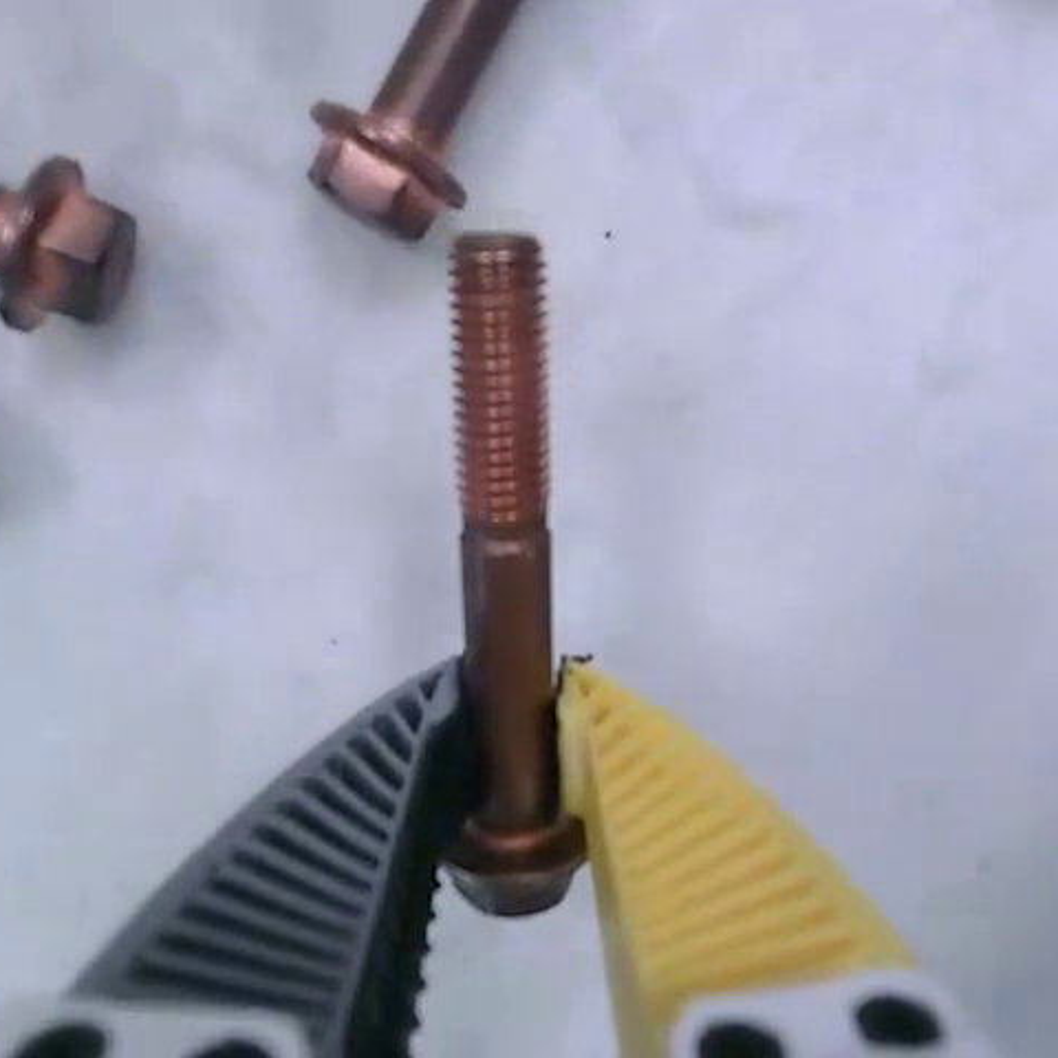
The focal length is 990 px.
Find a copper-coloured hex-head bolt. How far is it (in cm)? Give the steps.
Position in the image: (516, 854)
Opposite edges: (515, 236), (515, 913)
Apparent size = 913 - 236 = 677 px
True size ≈ 8.0 cm
Distance from the camera = focal length * true size / apparent size = 990 * 8.0 / 677 = 11.7 cm
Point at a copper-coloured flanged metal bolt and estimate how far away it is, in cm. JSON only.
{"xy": [56, 247], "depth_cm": 12.1}
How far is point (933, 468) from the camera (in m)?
0.170
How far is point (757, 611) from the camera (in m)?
0.171
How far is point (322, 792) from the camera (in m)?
0.103
